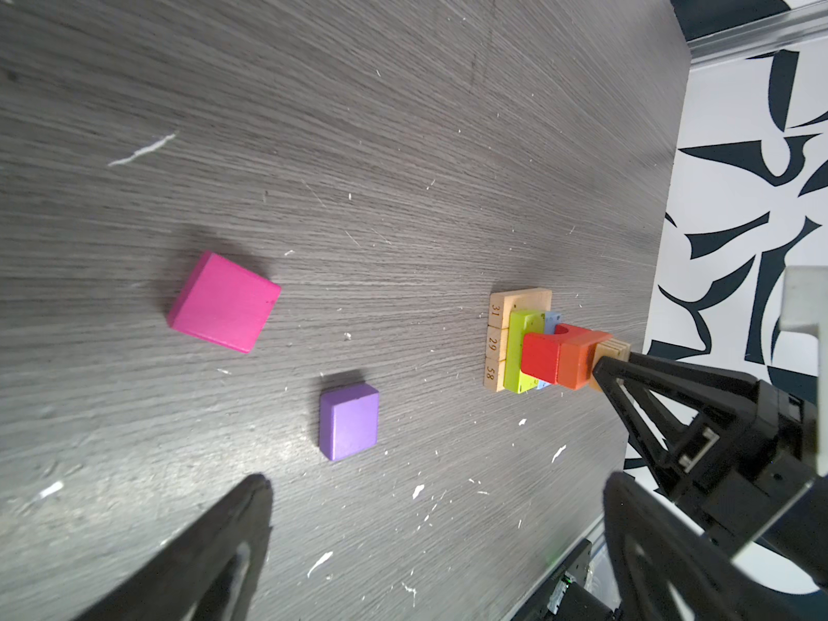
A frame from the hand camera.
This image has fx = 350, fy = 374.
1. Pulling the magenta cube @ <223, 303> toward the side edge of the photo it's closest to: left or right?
left
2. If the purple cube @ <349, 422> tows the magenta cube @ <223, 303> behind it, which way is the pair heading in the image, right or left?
right
